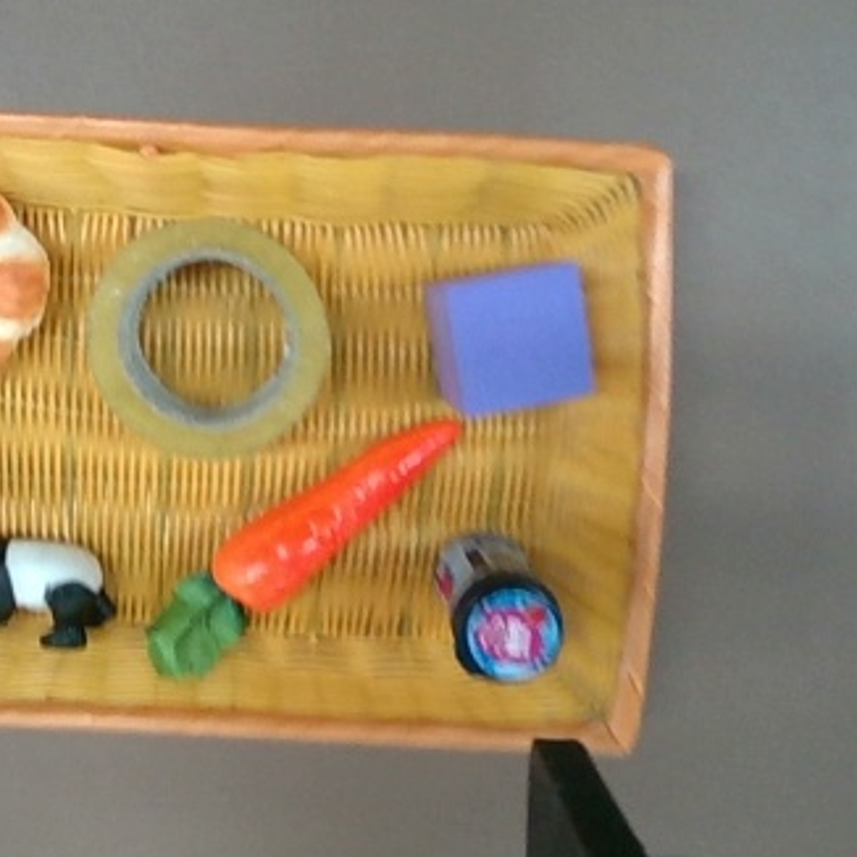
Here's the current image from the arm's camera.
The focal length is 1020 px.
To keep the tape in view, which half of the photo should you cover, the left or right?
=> Right.
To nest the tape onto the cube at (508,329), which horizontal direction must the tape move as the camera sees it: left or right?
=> Right.
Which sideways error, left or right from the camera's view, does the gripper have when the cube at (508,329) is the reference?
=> Left.
